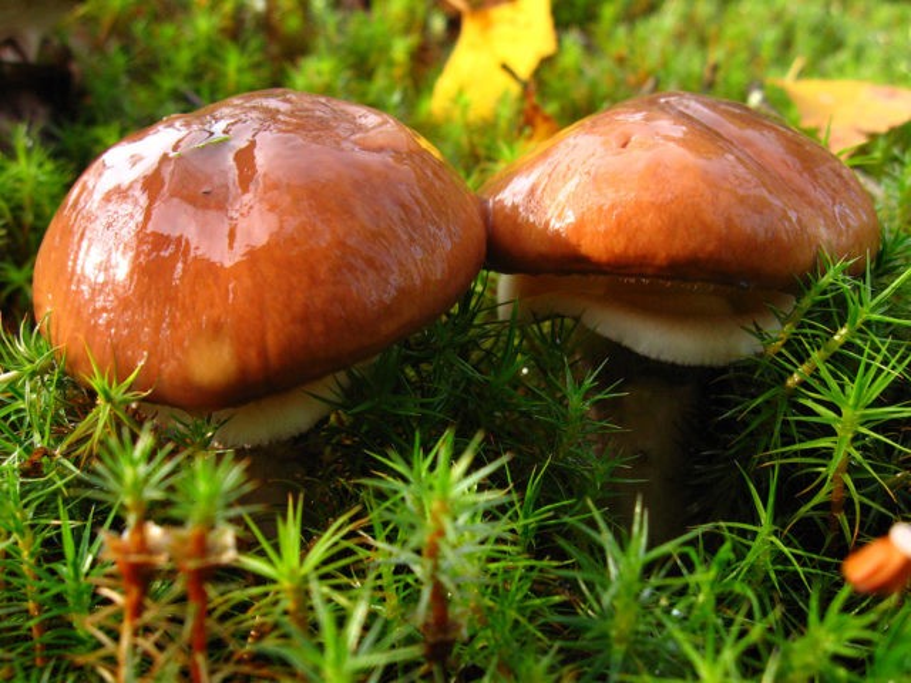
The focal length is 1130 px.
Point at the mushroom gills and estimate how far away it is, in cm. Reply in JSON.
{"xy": [654, 312], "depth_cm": 16.3}
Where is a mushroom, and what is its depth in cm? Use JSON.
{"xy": [256, 256], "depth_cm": 13.6}
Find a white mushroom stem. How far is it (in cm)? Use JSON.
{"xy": [652, 366], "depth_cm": 17.1}
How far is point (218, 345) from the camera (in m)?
0.14
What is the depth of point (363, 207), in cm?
14.2
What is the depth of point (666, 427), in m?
0.17
